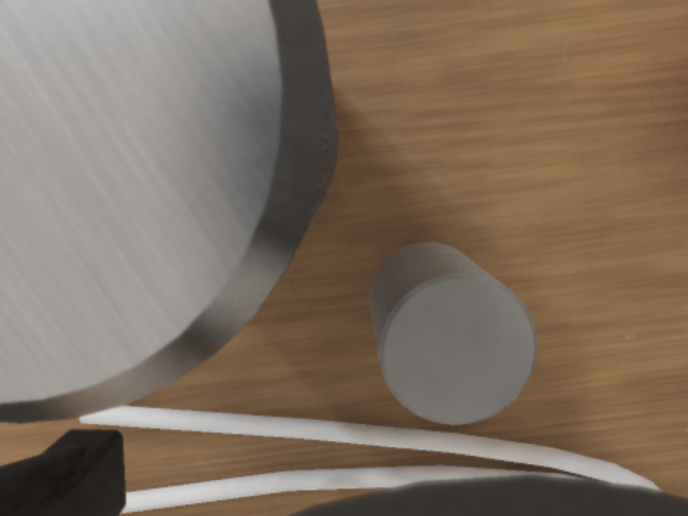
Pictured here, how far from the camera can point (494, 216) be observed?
175mm

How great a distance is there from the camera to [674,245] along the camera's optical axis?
0.18 meters

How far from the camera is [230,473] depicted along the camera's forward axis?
0.619 ft

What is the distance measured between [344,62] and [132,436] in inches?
5.32

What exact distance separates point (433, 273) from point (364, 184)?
0.05m

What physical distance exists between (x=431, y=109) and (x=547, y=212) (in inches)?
1.84

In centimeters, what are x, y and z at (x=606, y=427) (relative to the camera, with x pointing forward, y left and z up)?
(18.6, -8.7, -5.6)

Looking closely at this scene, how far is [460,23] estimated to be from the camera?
16.6 centimetres

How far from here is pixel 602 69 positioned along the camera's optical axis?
0.17 m

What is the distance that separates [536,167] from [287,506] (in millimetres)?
136

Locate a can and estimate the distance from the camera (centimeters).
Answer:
(92,161), 5.2 centimeters

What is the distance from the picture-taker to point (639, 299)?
179 millimetres

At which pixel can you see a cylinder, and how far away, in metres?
[450, 335], 0.127 metres

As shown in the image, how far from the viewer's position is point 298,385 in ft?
0.60

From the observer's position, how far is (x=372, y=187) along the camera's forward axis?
0.17 m

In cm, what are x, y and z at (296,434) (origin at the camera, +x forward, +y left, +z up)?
(18.0, 1.5, -5.6)
